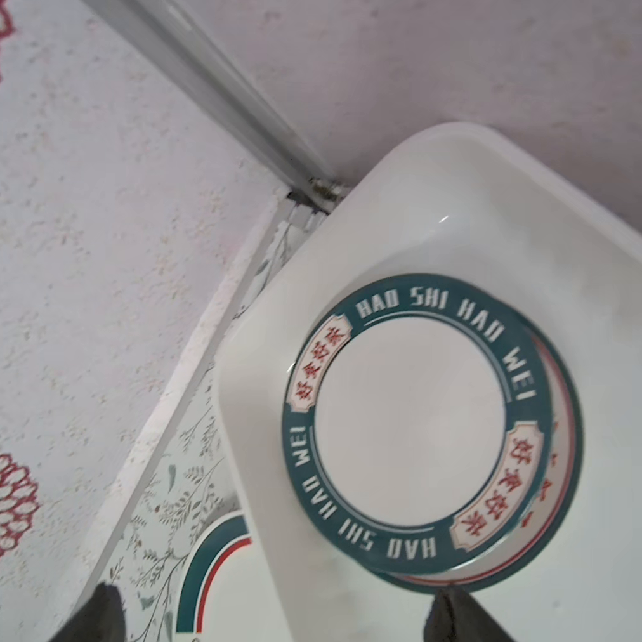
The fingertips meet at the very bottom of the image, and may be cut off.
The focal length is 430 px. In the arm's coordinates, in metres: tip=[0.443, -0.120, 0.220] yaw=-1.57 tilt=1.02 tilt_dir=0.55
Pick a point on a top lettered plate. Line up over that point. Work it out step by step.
Top lettered plate: at (410, 428)
Going straight down, the gripper lands at: (514, 573)
Offset right in the picture ~ -0.054 m
Offset up in the picture ~ 0.084 m
Picture right, in the arm's axes = (cos(yaw), sin(yaw)) = (cos(-1.57), sin(-1.57)) = (0.001, -1.000)
Picture up, in the arm's axes = (-sin(yaw), cos(yaw)) = (1.000, 0.001)
Move = offset right * picture right + offset up * picture up = -0.054 * (0.001, -1.000) + 0.084 * (1.000, 0.001) = (0.084, 0.054) m
Goal = tip + move = (0.443, -0.120) + (0.084, 0.054) = (0.527, -0.066) m
Length of the move = sqrt(0.084**2 + 0.054**2) = 0.100 m
Lined up before moving (within 0.02 m)? 0.100 >= 0.02, so no
